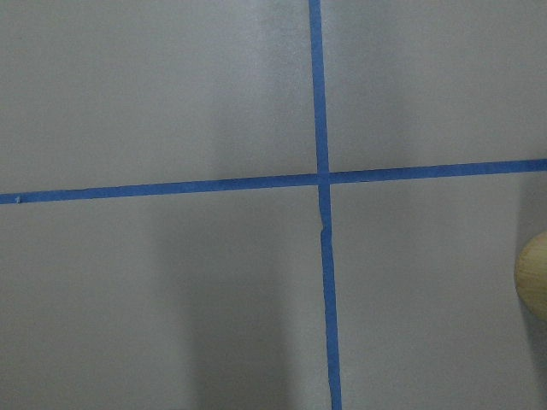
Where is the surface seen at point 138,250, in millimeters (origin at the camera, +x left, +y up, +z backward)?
(125, -43, -363)

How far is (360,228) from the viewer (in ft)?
1.125

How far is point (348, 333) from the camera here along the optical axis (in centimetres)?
34.1

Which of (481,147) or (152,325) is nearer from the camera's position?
(481,147)

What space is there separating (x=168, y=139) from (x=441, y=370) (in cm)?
31.2

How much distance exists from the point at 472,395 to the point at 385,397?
0.233ft

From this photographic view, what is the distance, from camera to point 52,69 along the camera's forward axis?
1.236 feet

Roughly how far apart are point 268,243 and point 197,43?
195 millimetres

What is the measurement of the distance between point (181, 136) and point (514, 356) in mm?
343

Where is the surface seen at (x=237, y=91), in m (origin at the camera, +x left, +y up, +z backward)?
(0.034, 0.101, -0.358)

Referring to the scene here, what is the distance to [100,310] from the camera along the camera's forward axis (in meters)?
0.365

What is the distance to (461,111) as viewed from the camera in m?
0.337

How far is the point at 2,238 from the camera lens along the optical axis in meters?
0.377

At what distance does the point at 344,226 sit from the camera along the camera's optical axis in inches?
13.56

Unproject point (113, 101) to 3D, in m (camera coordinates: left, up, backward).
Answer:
(0.151, 0.096, -0.369)

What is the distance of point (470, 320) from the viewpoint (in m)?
0.331

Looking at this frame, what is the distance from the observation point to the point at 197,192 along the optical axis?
0.359 metres

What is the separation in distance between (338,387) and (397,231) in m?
0.144

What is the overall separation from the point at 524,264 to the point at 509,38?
19.0 cm
